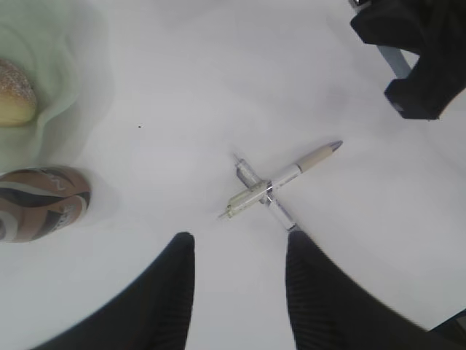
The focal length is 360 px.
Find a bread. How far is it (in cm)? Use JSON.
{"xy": [18, 103], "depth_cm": 31.2}
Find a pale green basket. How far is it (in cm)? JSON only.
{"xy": [33, 25], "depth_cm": 34.6}
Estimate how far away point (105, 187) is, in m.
0.36
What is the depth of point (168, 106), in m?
0.36
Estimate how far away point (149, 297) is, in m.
0.08
